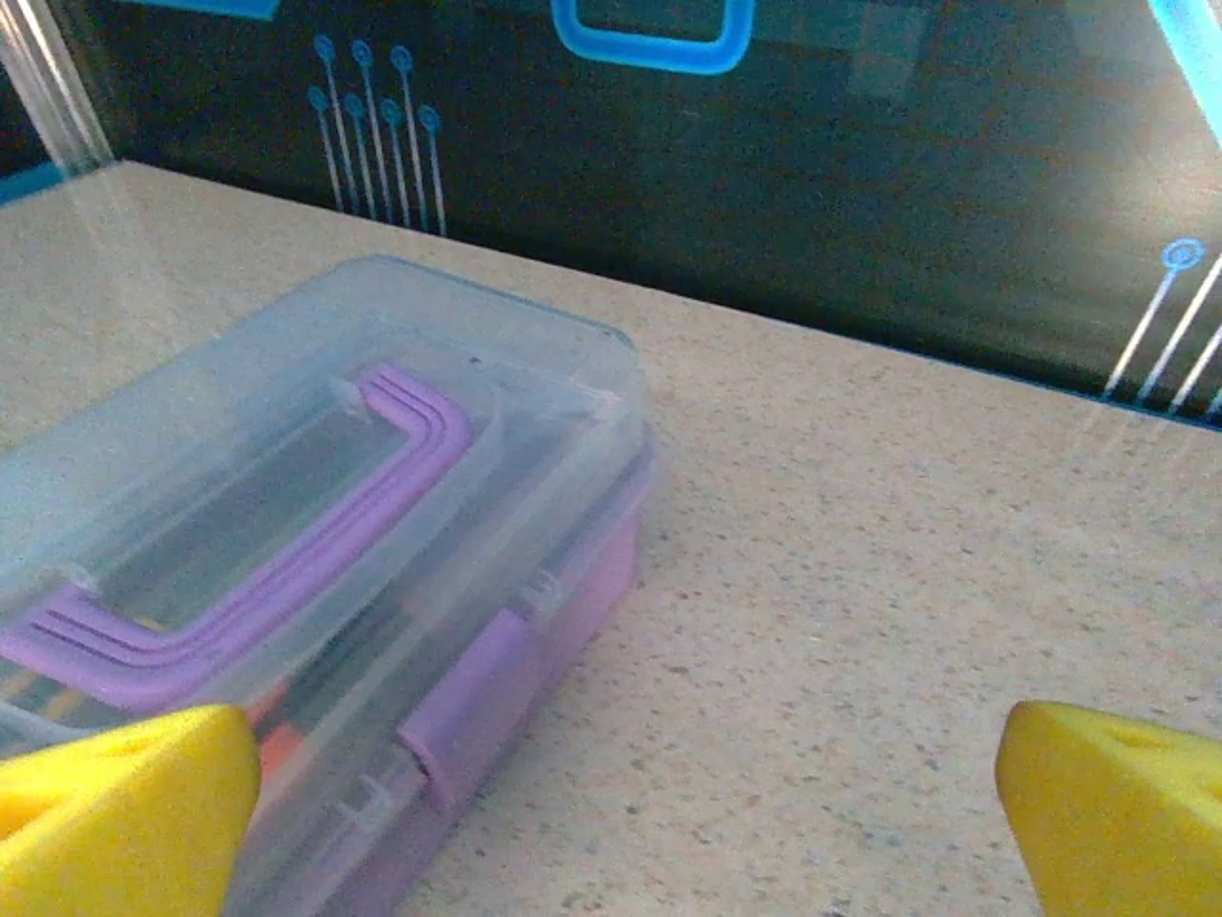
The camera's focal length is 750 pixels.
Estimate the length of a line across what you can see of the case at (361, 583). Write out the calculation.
Physical size ≈ 16.8 cm
Endpoints: (111, 399), (533, 709)
Size in the image = √((533 − 111)² + (709 − 399)²) = 524 px
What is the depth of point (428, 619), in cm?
20.9
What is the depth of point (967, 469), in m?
0.402
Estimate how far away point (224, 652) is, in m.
0.176
